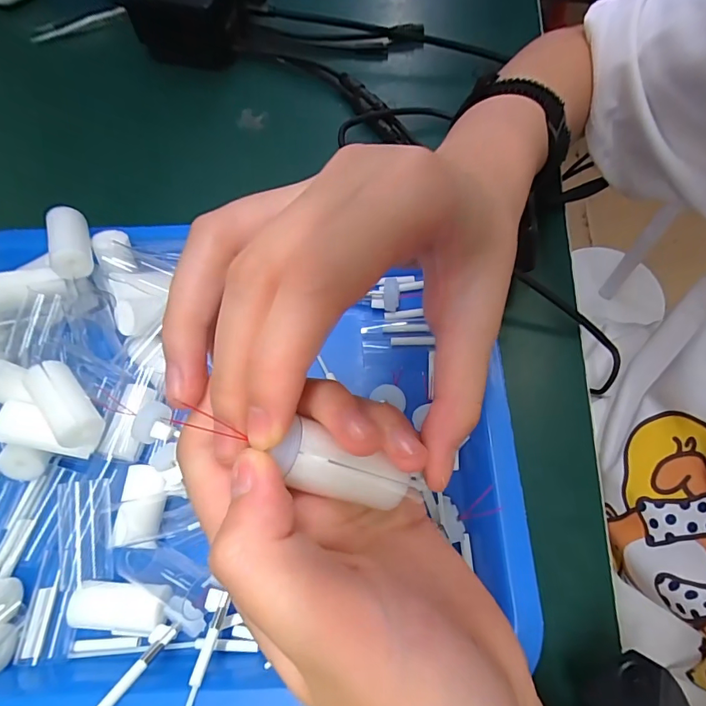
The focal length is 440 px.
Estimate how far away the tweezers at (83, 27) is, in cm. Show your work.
Edges: (30, 38), (125, 13)
True size across the view ≈ 8.9 cm
Size in the image = sqrt((125 - 30)^2 + (38 - 13)^2) = 98 px
Distance from the camera = focal length * true size / size in the image = 440 * 8.9 / 98 = 40.0 cm
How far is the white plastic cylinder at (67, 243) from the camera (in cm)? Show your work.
Edges: (65, 206), (73, 280)
True size across the view ≈ 4.2 cm
Size in the image = sqrt((73 - 65)^2 + (280 - 206)^2) = 74 px
Distance from the camera = focal length * true size / size in the image = 440 * 4.2 / 74 = 25.0 cm
